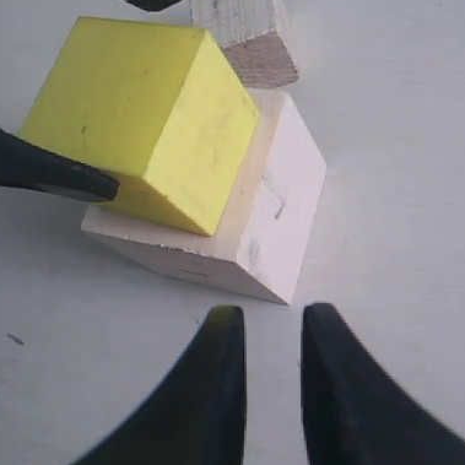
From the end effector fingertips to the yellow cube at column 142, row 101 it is 12.0 centimeters.
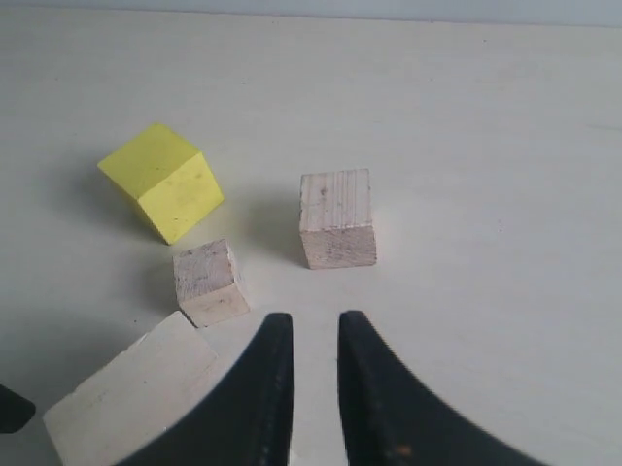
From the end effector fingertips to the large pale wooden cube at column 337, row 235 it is 19.8 centimeters.
